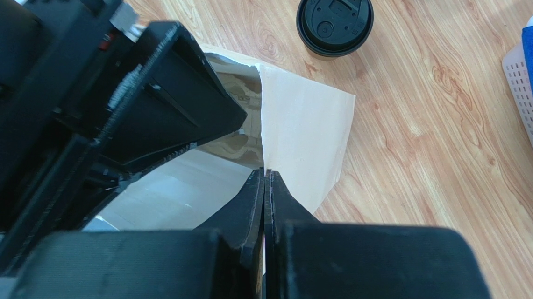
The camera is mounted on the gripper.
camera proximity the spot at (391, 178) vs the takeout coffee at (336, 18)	takeout coffee at (336, 18)
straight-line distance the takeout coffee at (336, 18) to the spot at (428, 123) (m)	0.216
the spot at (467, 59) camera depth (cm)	42.7
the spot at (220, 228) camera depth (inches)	3.1
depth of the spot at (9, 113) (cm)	8.4
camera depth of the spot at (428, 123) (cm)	43.7
